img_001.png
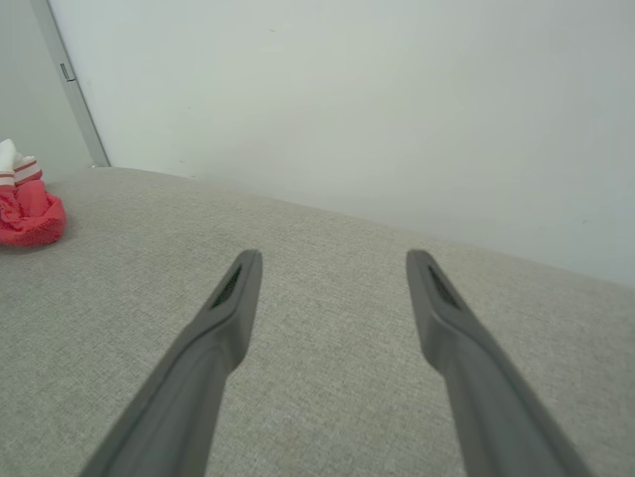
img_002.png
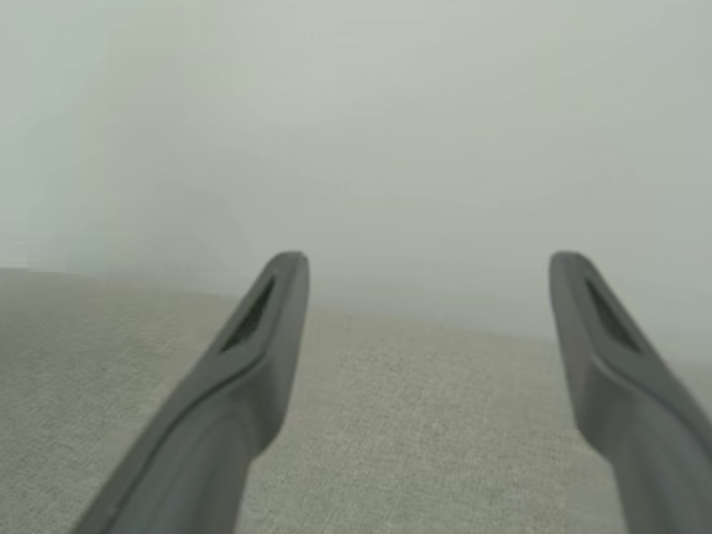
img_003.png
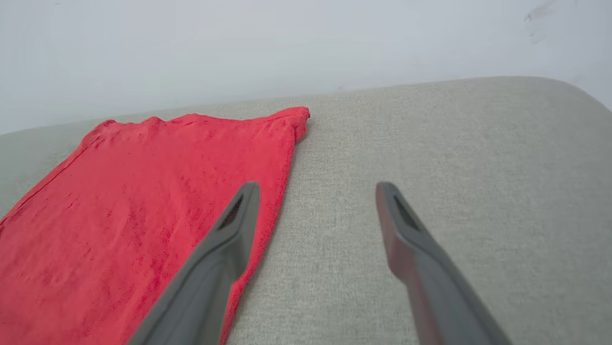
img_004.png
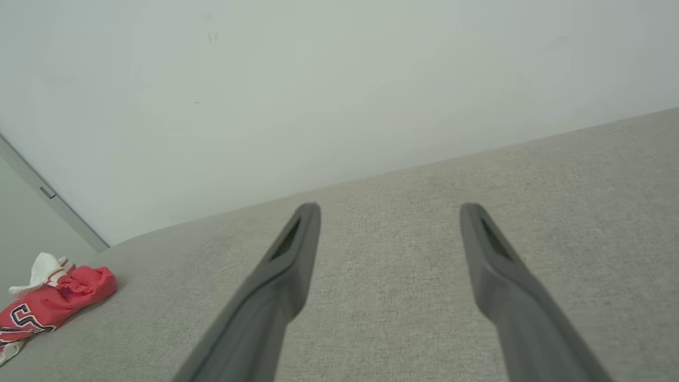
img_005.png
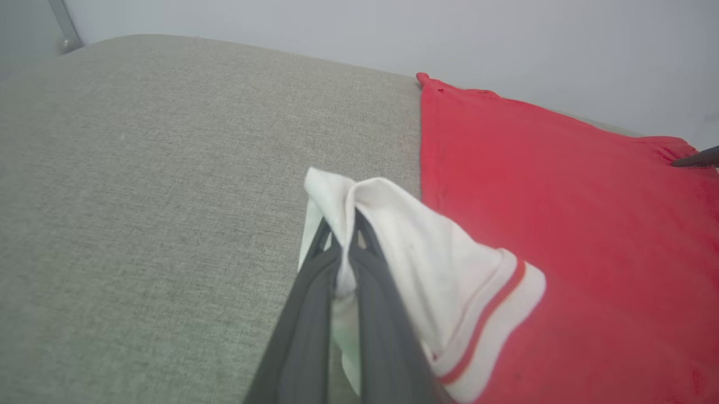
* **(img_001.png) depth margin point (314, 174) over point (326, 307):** 33.2 cm
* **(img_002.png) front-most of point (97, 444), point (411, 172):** Point (97, 444)
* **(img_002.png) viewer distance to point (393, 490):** 31.8 cm
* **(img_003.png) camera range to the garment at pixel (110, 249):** 27.4 cm
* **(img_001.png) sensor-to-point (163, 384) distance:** 6.8 cm
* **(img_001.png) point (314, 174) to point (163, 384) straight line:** 51.8 cm
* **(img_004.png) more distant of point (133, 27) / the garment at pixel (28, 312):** Point (133, 27)
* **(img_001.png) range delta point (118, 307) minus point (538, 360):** 5.3 cm
